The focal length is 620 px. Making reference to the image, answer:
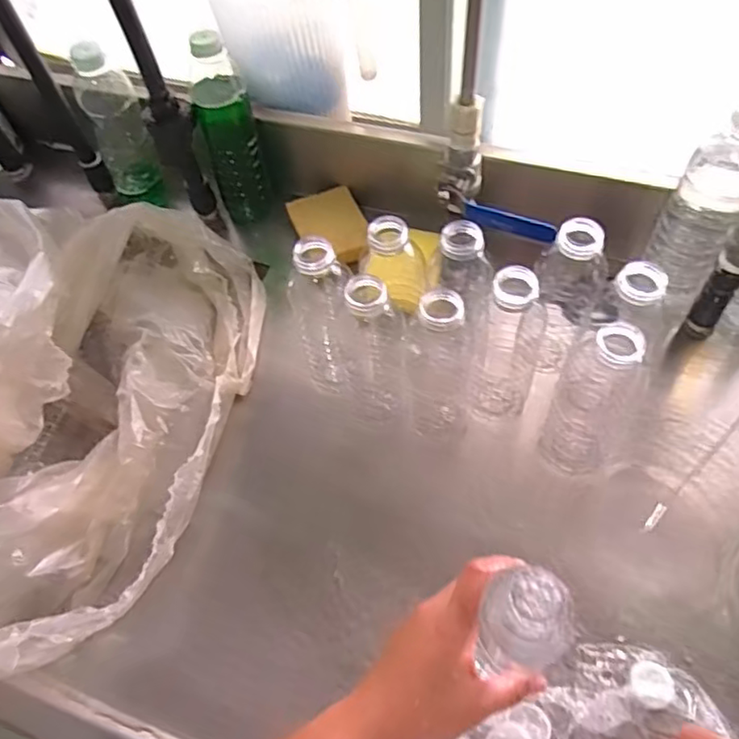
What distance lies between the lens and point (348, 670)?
0.470 meters

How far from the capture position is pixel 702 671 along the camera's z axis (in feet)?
1.512

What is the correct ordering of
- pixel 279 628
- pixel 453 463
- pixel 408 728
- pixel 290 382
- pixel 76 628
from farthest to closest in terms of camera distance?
pixel 290 382 → pixel 453 463 → pixel 279 628 → pixel 76 628 → pixel 408 728

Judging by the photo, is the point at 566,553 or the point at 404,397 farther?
the point at 404,397

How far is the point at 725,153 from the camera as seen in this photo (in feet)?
1.621

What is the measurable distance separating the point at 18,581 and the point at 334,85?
577mm

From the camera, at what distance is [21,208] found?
2.010 feet

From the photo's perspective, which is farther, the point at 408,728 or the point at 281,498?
the point at 281,498

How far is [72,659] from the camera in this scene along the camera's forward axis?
49.7 cm

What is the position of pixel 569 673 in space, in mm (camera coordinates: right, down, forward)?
(149, 227, 461)

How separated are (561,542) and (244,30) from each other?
59.9 cm

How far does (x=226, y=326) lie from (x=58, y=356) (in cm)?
16.4

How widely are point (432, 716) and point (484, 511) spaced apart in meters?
0.193

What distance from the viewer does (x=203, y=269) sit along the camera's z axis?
2.337 feet

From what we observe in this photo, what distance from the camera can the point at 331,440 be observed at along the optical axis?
58.1 centimetres

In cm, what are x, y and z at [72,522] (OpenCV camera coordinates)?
(-25.1, 12.9, 52.1)

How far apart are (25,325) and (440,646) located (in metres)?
0.401

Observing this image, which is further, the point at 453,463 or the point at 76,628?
the point at 453,463

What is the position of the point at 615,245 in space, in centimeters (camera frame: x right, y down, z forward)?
(28.7, -14.5, 72.3)

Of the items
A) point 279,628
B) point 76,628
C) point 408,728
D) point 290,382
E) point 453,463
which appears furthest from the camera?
point 290,382

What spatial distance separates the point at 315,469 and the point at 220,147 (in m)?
0.372

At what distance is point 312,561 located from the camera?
0.527 metres

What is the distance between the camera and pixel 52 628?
0.446 metres
